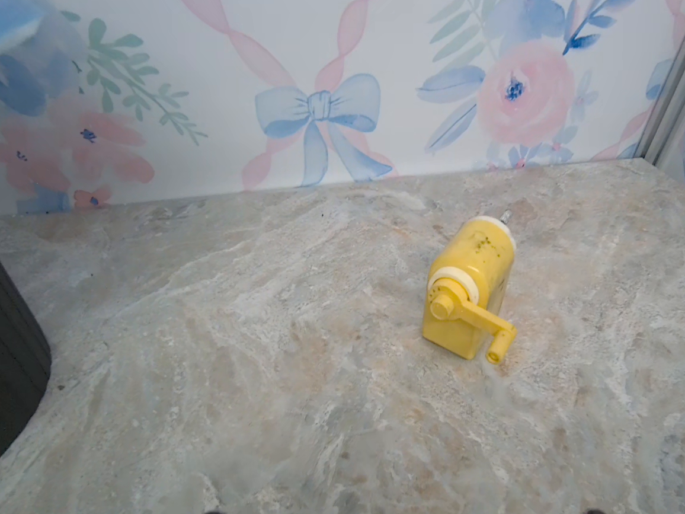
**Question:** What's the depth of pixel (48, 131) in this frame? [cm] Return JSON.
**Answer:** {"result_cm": 46.2}

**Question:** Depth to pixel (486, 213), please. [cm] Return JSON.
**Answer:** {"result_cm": 45.1}

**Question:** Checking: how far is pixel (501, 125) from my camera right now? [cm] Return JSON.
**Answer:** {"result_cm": 53.8}

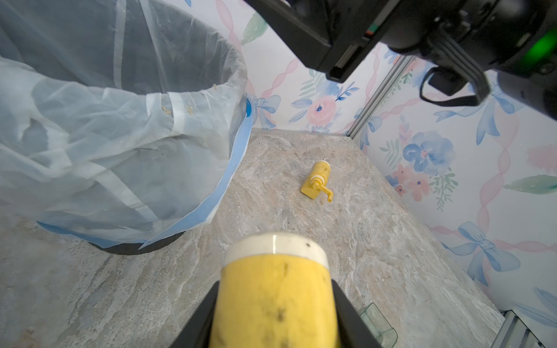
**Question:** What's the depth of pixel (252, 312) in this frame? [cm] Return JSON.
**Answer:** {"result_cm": 6.2}

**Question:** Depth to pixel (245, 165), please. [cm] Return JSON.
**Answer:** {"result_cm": 52.7}

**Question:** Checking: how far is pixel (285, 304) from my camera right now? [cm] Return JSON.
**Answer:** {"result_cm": 6.3}

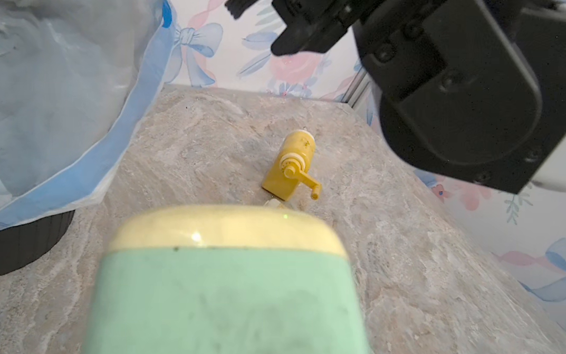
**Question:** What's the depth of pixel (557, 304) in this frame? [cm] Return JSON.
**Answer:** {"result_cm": 72.0}

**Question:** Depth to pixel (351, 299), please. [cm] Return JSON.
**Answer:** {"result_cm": 7.3}

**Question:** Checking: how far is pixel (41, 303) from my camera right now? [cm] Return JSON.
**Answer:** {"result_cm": 27.8}

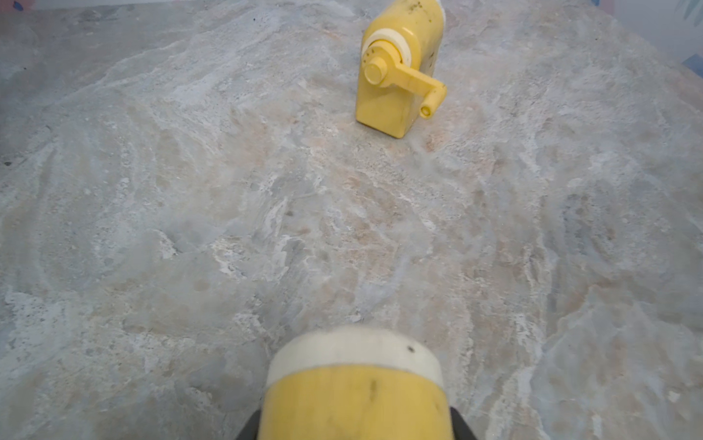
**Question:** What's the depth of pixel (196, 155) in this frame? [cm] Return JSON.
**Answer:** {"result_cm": 25.6}

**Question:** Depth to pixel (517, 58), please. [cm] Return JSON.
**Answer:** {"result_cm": 38.7}

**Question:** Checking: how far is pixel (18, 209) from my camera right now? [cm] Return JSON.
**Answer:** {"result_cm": 21.6}

